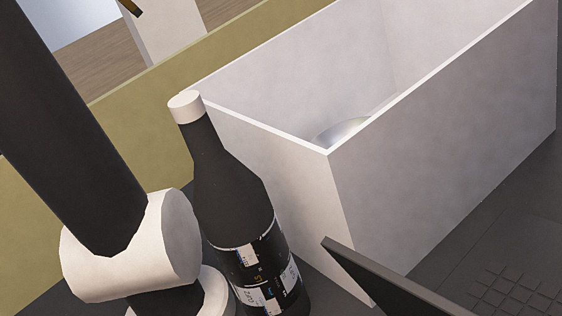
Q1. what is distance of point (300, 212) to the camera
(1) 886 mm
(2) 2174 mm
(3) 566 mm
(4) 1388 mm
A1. 3

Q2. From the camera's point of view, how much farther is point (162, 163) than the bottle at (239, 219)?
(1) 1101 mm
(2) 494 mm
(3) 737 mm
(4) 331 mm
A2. 3

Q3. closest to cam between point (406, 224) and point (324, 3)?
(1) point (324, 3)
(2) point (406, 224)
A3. 2

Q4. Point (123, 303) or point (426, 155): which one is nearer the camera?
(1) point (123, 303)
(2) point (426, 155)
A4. 2

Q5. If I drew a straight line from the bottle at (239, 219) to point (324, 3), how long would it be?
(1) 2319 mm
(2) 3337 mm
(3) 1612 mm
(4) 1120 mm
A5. 4

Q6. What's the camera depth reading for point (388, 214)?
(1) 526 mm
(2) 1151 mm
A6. 1

